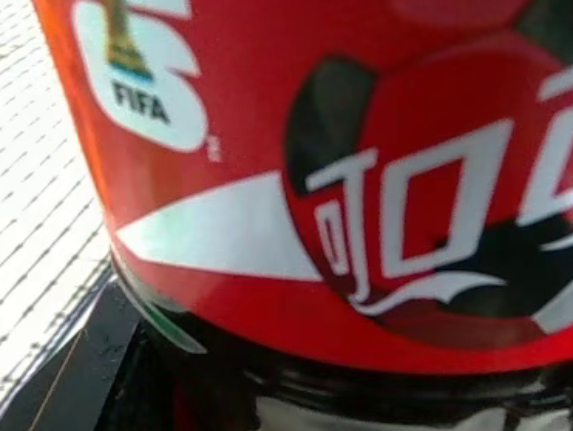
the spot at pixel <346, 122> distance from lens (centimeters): 4.3
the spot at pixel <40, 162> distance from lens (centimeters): 26.8
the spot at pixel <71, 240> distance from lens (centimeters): 23.0
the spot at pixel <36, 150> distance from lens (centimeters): 27.5
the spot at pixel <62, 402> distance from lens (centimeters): 6.1
